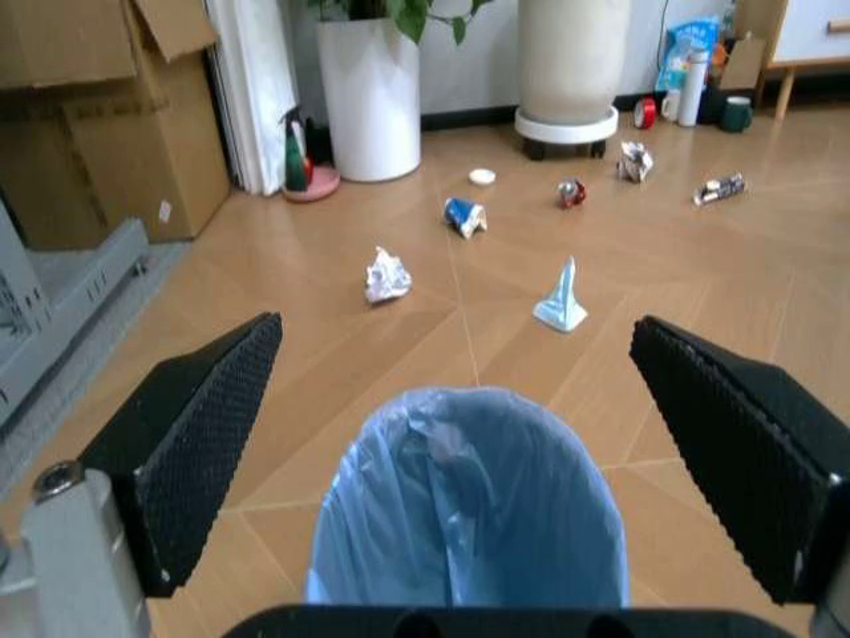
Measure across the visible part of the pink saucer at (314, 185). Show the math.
Physical span ≈ 20.4 cm
Edges: (293, 201), (337, 170)
Span in the image = √((337 − 293)² + (201 − 170)²) = 54 px
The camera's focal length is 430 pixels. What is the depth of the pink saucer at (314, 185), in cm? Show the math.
Depth = focal length × physical span / span in the image = 430 × 20.4 / 54 = 162.4 cm
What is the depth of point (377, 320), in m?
0.983
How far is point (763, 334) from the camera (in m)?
0.862
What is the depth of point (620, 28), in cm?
144.4
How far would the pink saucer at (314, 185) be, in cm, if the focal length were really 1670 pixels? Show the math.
Depth = focal length × physical span / span in the image = 1670 × 20.4 / 54 = 630.9 cm
